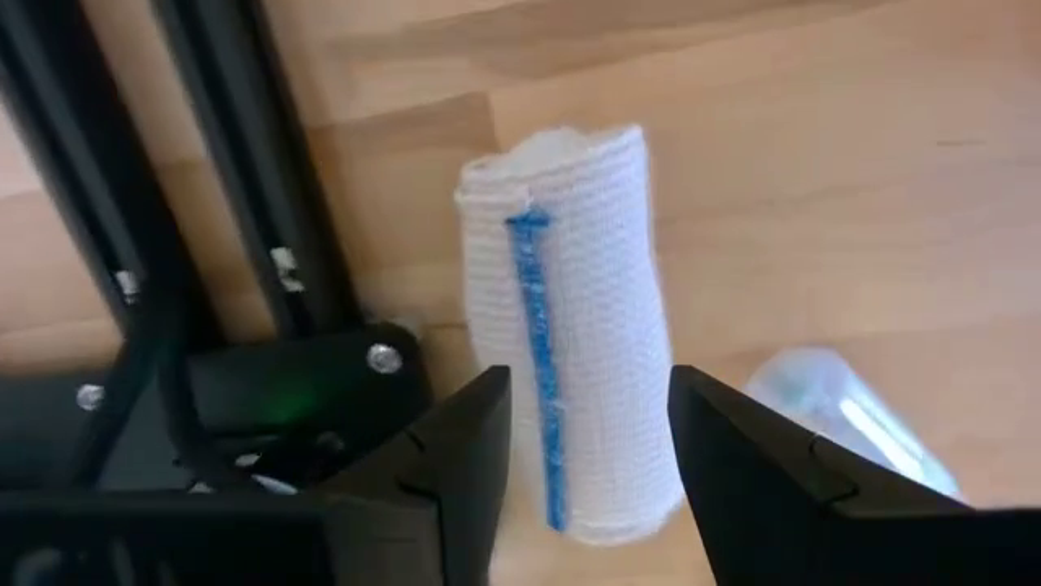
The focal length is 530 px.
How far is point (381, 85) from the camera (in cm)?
15.8
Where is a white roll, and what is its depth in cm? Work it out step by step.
Location: (573, 326)
Endpoints: (474, 351), (666, 326)
Span in the image = sqrt((666 - 474)^2 + (351 - 326)^2) = 194 px
Real span ≈ 6.0 cm
Depth = focal length * real span / span in the image = 530 * 6.0 / 194 = 16.4 cm
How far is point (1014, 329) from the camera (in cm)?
17.2
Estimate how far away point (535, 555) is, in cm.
22.3
